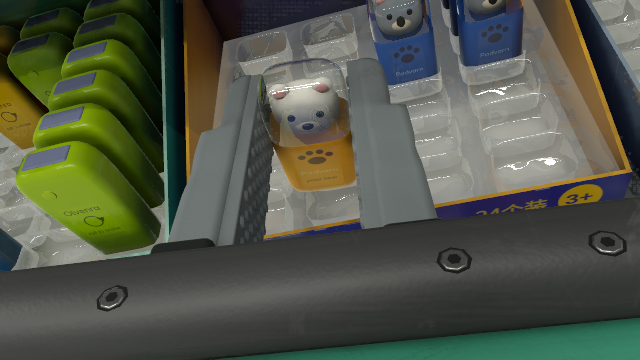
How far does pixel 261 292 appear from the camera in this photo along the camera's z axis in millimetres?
73

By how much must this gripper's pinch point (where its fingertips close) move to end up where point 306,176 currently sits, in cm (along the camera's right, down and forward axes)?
(-0.1, 2.6, 0.5)

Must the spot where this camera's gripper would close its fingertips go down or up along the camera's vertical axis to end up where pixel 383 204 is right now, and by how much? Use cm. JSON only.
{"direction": "down", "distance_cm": 3.2}

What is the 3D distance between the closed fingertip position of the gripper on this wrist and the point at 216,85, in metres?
0.112

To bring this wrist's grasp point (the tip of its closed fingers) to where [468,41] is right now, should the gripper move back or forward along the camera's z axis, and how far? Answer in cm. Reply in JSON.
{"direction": "forward", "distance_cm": 5.2}

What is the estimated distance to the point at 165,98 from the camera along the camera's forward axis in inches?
8.51

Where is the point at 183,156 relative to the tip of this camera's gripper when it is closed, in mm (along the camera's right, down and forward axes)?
(-55, 17, 59)

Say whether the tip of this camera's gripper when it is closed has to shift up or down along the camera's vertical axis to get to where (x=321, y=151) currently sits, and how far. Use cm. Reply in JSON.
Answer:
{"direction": "down", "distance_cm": 1.8}

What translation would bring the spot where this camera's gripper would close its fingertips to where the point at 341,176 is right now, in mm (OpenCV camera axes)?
(11, 26, 8)

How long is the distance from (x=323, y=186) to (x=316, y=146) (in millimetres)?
28

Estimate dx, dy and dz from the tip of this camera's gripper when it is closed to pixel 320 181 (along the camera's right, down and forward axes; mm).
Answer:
(4, 27, 10)

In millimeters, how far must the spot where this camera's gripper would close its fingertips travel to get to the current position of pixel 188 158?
74

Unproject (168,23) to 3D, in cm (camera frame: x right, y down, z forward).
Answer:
(-6.9, -7.1, 23.4)

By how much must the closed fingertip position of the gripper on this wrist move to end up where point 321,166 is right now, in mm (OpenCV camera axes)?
(4, 23, 0)

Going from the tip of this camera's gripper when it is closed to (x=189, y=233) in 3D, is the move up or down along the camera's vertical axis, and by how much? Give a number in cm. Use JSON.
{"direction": "down", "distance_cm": 3.8}

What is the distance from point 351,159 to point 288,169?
0.020 metres

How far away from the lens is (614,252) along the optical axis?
6.9cm

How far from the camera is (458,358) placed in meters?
0.060

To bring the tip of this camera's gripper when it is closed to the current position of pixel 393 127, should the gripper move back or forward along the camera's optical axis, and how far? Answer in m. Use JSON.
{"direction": "back", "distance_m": 0.040}

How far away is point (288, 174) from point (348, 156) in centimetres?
2.2
